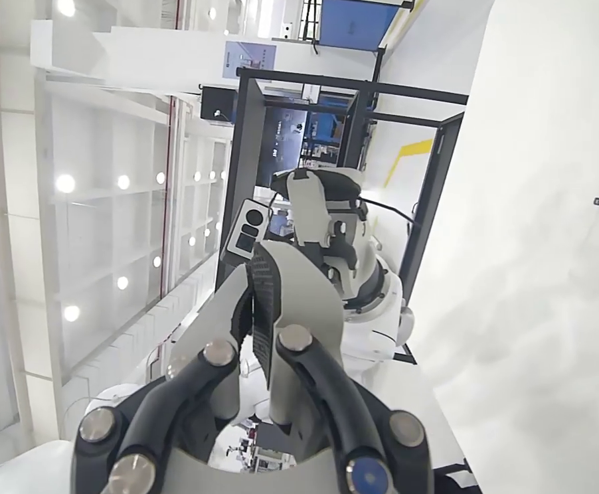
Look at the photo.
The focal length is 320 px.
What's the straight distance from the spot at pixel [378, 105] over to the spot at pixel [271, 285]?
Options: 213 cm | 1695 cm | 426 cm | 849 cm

426 cm

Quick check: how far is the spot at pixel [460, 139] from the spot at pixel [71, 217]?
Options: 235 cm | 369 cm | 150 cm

369 cm

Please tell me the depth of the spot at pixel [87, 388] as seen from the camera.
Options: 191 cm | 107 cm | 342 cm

342 cm

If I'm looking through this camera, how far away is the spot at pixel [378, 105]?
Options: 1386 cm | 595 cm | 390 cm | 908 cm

390 cm

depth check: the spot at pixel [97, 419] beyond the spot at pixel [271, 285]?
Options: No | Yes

No

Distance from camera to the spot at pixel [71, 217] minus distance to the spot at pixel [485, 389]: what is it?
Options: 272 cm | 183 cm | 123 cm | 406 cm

272 cm

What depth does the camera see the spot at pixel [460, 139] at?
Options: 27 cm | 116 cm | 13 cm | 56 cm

56 cm

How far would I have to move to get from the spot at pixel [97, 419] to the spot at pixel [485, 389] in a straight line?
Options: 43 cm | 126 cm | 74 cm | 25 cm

43 cm

